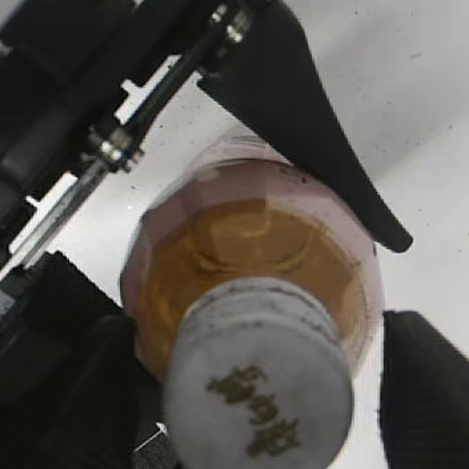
Measured from the fingertips, the grey-white cap at <259, 404> is 2.2 cm away.
